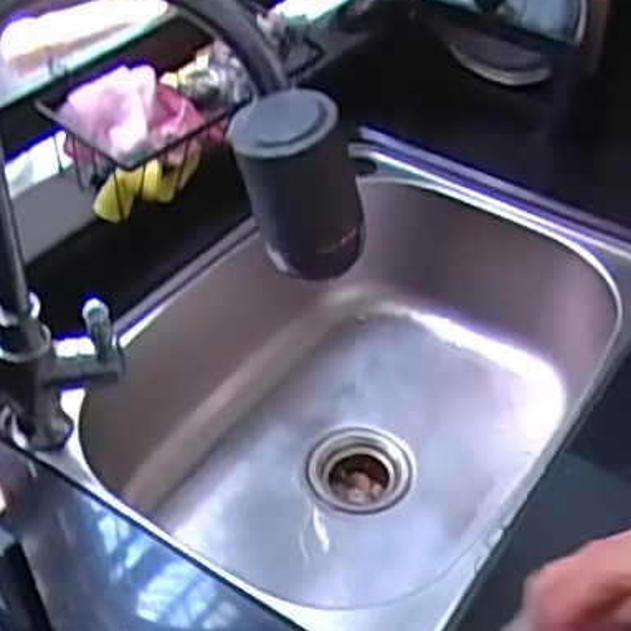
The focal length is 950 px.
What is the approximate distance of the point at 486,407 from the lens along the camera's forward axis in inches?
41.89

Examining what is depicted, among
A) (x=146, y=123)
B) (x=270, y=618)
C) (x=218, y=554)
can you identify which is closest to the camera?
(x=270, y=618)

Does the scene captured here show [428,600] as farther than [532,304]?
No

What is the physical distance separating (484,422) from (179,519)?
354 mm

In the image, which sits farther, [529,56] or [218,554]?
[529,56]

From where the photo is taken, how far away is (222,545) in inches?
36.57

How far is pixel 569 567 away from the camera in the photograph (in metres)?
0.593

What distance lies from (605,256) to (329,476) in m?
0.370

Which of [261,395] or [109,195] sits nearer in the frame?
[109,195]

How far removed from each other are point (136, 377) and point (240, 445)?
131 mm

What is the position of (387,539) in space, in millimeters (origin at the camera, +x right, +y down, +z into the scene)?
(73, 228, 959)

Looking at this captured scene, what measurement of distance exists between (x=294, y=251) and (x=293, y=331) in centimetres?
46.7

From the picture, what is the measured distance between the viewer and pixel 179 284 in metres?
0.927

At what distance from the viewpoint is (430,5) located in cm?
113.5

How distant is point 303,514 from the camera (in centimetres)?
97.0

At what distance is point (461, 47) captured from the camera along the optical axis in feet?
3.702

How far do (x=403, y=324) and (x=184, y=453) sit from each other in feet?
1.003

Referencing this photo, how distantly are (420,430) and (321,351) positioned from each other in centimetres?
14.1

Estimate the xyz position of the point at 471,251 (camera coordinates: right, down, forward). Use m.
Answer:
(0.180, -0.073, 1.085)

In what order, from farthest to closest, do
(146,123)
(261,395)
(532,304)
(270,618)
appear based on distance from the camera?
(532,304), (261,395), (146,123), (270,618)

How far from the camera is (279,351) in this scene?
1.031 metres

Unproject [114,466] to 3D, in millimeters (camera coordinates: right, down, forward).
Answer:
(-202, 152, 963)

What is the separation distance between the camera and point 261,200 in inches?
21.59
